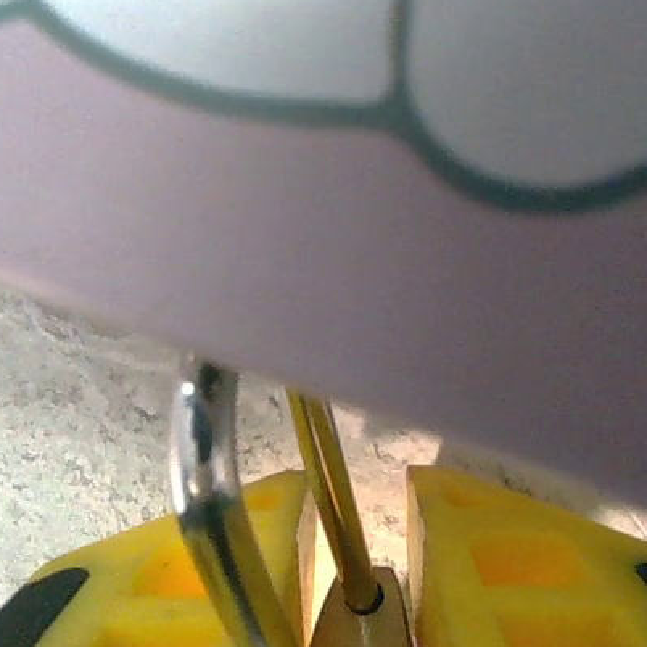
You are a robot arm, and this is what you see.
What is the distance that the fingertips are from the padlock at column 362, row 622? 16 mm away.
